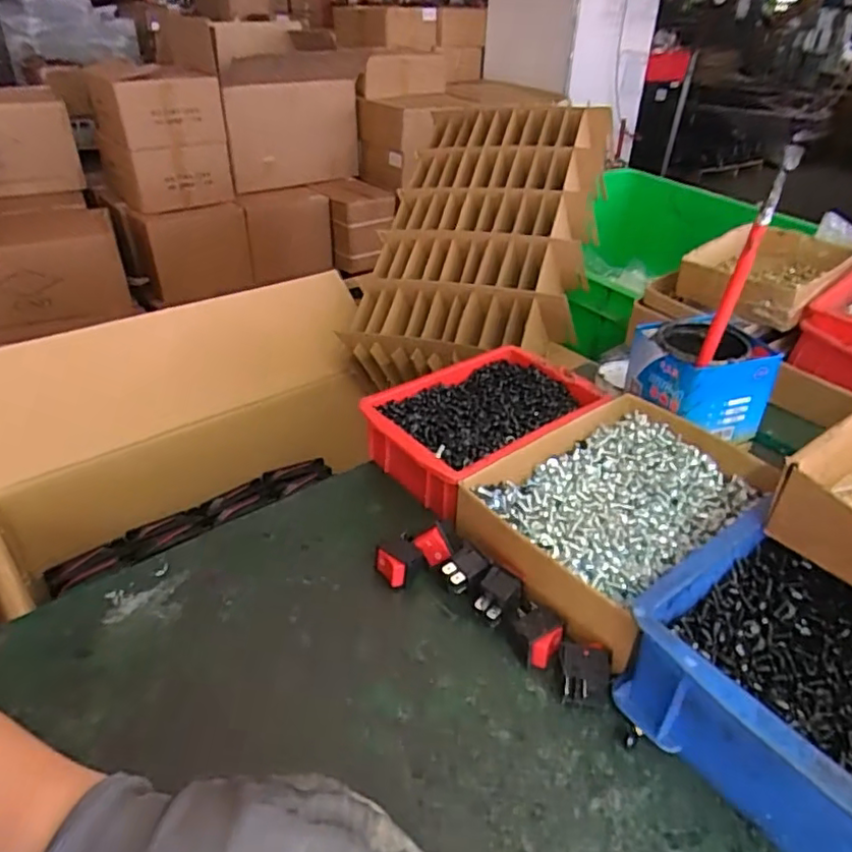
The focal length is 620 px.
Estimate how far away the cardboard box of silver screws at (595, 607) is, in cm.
47.8
